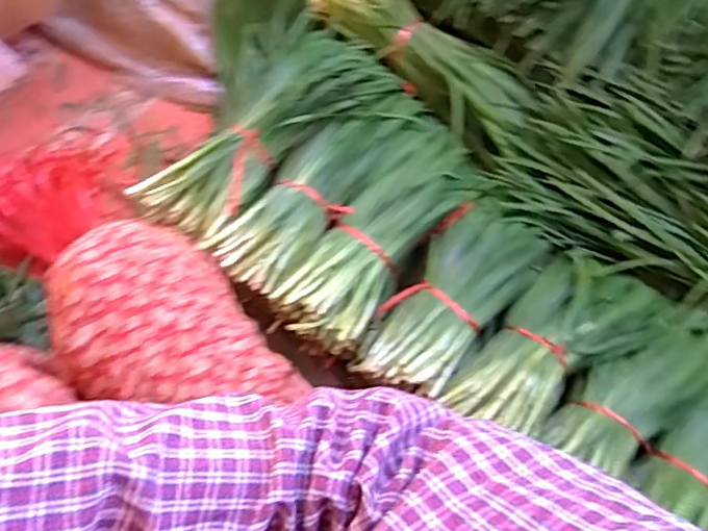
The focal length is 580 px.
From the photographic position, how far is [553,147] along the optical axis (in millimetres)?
776

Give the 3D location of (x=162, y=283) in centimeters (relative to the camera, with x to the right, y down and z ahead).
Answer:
(-14.0, 1.3, 42.7)

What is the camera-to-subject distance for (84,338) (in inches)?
16.42

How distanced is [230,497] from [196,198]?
20.69 inches

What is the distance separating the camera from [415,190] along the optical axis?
756 mm

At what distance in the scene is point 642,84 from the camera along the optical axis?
78.9 cm

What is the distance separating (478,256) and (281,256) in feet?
0.784

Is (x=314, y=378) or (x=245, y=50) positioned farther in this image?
(x=245, y=50)

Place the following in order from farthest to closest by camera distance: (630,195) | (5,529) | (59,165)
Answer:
(59,165)
(630,195)
(5,529)

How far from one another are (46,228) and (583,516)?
0.803m

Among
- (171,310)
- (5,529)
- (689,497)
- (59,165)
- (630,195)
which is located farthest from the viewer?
(59,165)

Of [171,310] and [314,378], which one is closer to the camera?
[171,310]

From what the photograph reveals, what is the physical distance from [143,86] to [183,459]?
0.854 meters

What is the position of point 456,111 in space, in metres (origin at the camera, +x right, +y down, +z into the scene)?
(0.136, -0.204, 0.776)

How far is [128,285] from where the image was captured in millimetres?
419

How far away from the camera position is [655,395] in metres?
0.696

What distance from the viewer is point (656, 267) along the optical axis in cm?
74.9

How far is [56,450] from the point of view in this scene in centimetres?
23.0

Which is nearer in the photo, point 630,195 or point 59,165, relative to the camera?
point 630,195

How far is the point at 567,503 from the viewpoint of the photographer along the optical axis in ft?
0.696

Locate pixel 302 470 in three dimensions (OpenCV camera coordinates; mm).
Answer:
(-24, 94, 269)

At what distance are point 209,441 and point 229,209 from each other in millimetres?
494

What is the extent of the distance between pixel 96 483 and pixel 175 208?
540 mm
